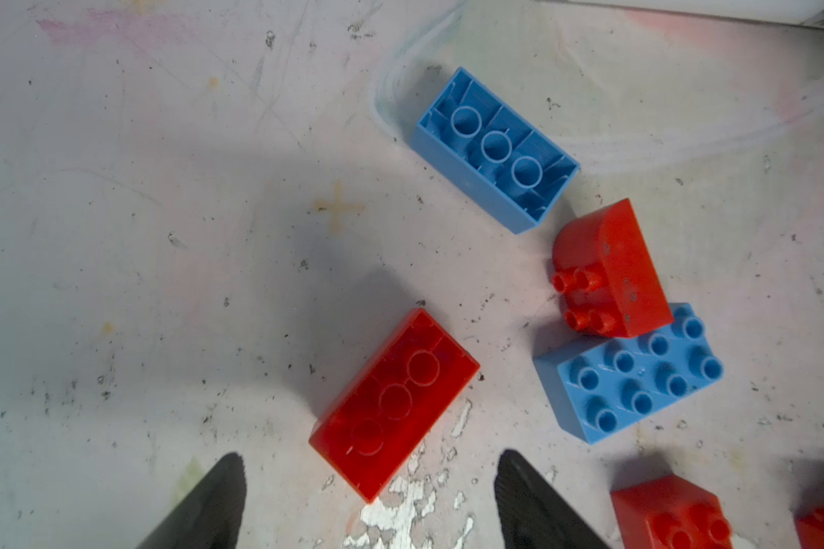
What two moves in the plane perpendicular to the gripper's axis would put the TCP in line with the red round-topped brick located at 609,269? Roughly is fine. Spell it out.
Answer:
ninety-four millimetres to the right; twenty-three millimetres up
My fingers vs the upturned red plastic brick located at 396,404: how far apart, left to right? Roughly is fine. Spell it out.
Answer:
ten millimetres to the right
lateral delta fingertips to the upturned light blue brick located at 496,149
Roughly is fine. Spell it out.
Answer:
fifty-six millimetres to the right
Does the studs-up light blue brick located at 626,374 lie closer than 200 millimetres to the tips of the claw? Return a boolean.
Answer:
true
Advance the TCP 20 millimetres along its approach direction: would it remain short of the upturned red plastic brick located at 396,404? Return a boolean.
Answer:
true
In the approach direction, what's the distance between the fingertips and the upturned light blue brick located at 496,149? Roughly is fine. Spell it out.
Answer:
ninety-six millimetres
